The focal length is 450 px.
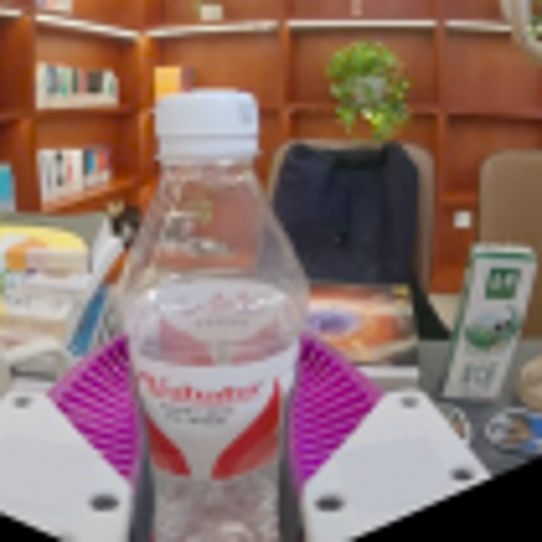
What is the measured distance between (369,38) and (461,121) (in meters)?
0.62

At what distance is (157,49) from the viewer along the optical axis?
87.67 inches

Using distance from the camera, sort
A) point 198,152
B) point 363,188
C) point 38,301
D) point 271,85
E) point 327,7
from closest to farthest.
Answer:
point 198,152, point 38,301, point 363,188, point 327,7, point 271,85

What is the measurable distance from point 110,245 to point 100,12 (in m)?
2.18

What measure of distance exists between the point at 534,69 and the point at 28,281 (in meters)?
2.34

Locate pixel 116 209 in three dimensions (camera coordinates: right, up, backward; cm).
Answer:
(-87.5, 33.1, -244.6)

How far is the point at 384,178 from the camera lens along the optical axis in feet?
2.91

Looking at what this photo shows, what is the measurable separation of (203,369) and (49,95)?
202.1cm

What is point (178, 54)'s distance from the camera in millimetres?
2228

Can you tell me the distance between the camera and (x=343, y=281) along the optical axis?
0.94 m

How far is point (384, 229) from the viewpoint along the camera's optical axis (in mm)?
891

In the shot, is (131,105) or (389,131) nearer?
(389,131)

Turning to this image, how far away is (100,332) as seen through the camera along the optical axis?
0.41m

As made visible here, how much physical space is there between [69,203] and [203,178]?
2104mm

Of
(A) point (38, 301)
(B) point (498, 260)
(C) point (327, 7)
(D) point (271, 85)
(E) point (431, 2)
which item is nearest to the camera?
(B) point (498, 260)

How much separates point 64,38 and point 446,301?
2.25 m

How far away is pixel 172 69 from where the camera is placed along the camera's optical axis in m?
2.16

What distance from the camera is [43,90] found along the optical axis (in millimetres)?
1678

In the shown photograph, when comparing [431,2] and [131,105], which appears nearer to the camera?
[431,2]

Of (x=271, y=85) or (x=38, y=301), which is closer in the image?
(x=38, y=301)

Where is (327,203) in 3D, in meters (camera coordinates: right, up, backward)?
(0.120, 0.137, -0.940)

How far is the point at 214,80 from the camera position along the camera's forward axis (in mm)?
2235

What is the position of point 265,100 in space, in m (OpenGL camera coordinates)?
(-0.016, 0.870, -2.211)
